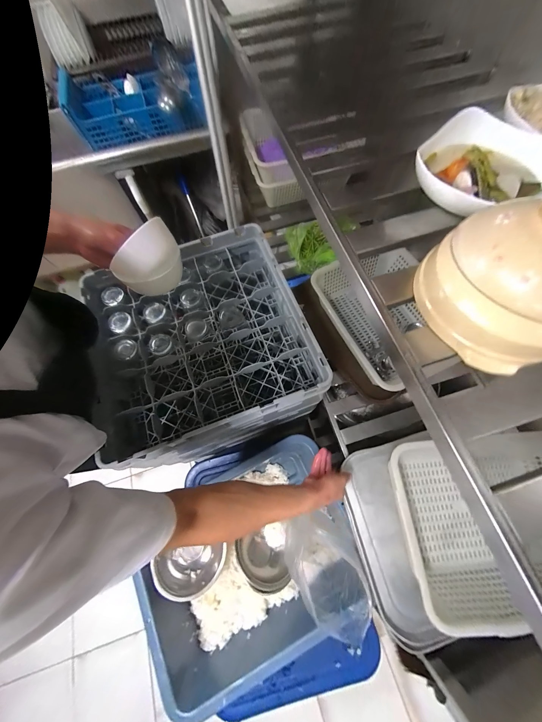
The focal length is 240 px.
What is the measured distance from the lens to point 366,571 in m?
0.497

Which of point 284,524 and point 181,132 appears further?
point 181,132

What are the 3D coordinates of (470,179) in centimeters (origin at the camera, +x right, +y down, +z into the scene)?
(23.5, -21.4, 27.9)

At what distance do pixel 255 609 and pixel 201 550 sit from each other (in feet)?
0.635

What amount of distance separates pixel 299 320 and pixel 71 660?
167.6cm

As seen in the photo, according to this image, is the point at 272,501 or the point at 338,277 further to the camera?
the point at 338,277

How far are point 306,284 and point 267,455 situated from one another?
61.0 cm

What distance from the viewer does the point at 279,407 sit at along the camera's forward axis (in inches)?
19.76

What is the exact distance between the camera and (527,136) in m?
0.295

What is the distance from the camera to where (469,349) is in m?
0.236

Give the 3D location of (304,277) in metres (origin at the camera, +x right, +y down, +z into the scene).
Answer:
(0.116, -0.287, 0.818)

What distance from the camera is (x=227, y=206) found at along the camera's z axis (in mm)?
895

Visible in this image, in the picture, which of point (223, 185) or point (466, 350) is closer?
point (466, 350)

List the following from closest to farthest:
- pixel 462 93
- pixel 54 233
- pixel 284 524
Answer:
pixel 54 233, pixel 462 93, pixel 284 524

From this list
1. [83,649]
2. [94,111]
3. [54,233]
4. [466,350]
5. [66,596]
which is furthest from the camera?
[83,649]

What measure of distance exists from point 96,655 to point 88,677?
0.055 meters

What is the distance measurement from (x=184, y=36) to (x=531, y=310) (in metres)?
1.219

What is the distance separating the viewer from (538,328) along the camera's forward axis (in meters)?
0.208

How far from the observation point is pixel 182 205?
1.418 m

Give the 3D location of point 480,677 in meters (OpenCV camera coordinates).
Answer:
(0.373, 0.563, 0.421)

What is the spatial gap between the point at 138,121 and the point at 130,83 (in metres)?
0.141

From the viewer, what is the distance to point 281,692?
0.595 metres

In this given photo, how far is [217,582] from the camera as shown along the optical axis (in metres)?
0.605
